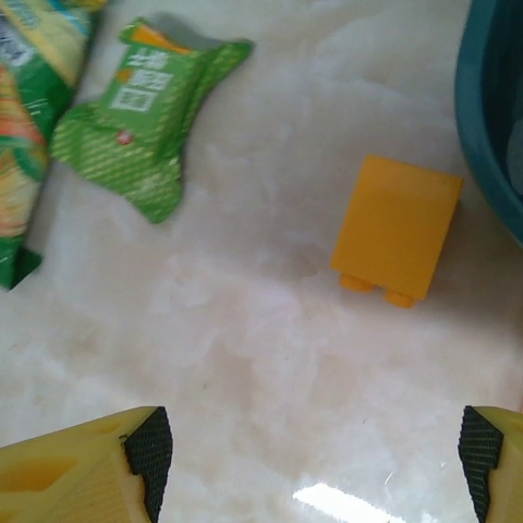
Operator: To slide the orange lego at (396, 227) away from the green snack packet at (145, 108), which way do I push it, right or left, from the camera's view?
Robot: right
Operator: If the green snack packet at (145, 108) had been mistakenly moved to exactly where the orange lego at (396, 227) is, which way would it need to go back in the image, left or right?
Robot: left
Operator: Say the dark teal tray at (482, 120) is blown leftward. Does it drift toward the edge or the middle of the image?
Robot: the middle
Operator: Moving the dark teal tray at (482, 120) away from the photo's centre by pushing: which side is the pusher on, right or left?
Robot: left
